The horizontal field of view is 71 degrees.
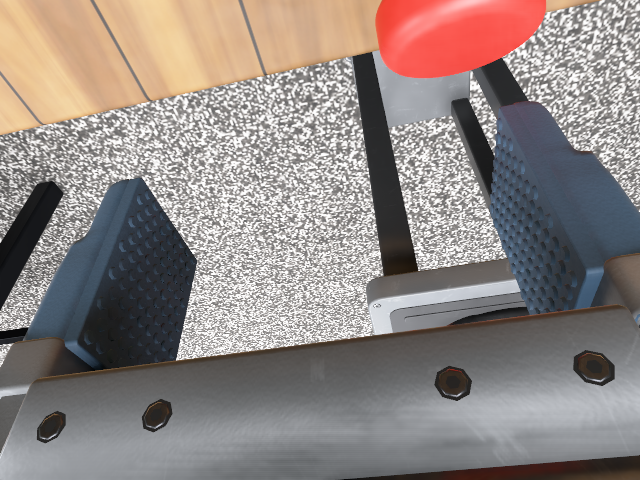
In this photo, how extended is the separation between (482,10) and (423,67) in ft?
0.076

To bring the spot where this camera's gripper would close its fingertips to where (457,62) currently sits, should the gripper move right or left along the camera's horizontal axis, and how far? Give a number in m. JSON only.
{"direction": "right", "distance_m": 0.032}

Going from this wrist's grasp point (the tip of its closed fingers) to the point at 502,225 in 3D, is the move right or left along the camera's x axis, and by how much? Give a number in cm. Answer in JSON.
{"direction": "right", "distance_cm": 4.9}

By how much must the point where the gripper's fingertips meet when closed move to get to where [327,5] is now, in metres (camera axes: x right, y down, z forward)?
(0.004, -0.136, 0.155)

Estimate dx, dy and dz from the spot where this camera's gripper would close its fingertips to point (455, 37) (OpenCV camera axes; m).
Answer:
(0.027, -0.030, -0.036)

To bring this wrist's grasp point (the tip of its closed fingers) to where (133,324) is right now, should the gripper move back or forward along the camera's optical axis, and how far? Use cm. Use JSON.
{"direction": "back", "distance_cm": 2.1}

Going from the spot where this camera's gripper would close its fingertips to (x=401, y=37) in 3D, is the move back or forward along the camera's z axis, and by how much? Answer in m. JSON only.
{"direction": "back", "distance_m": 0.037}

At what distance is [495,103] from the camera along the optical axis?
45.5 cm

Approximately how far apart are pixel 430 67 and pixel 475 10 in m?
0.023

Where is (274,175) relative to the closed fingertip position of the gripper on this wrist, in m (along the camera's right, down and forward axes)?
(-0.142, -0.186, 1.255)

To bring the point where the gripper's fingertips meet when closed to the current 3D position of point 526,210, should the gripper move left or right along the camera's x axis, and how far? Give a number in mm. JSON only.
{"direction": "right", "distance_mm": 45}

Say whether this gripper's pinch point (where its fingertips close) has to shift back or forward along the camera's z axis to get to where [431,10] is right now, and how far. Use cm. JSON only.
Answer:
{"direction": "back", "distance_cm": 4.3}

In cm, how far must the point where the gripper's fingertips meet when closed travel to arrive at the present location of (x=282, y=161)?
124.1

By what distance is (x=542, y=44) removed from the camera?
1.098 metres

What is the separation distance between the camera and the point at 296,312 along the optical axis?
1.953 meters

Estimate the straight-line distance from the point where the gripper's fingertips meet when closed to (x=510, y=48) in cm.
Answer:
6.0

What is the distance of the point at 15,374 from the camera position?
0.278ft

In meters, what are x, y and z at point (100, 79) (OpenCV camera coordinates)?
(-0.156, -0.114, 0.319)

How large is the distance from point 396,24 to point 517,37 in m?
0.029

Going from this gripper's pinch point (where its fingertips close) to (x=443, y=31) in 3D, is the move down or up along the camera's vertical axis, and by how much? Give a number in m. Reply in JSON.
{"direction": "up", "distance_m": 0.029}
